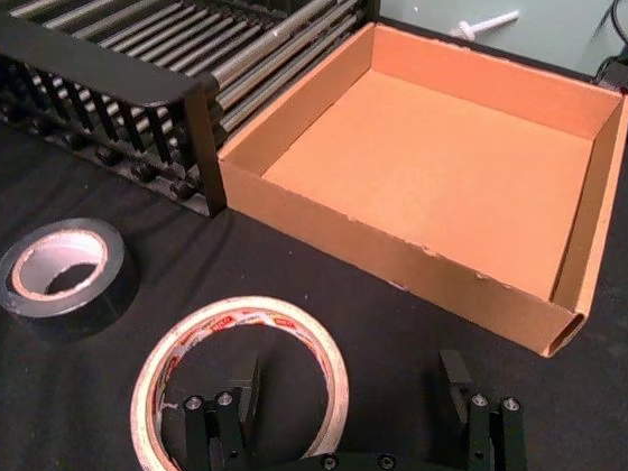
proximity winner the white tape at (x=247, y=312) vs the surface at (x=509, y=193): The white tape at (x=247, y=312).
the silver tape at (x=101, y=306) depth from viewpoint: 21.2 centimetres.
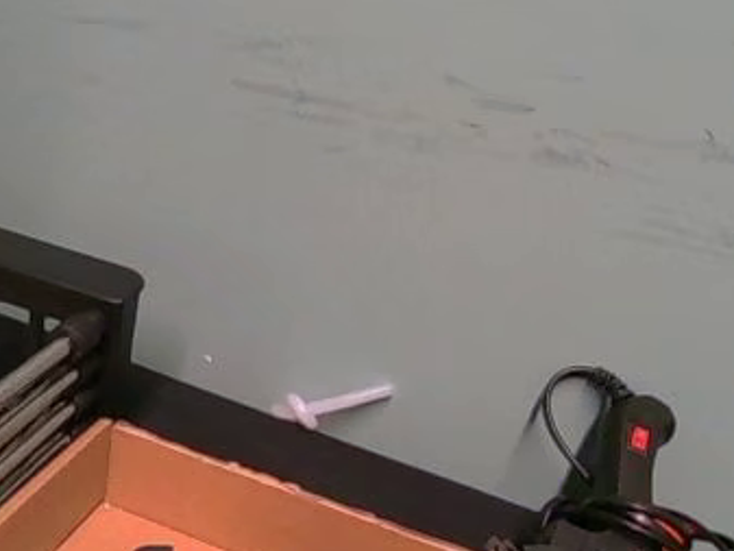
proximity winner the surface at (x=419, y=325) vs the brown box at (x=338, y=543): The brown box at (x=338, y=543).
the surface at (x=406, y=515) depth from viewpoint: 38.9 centimetres.
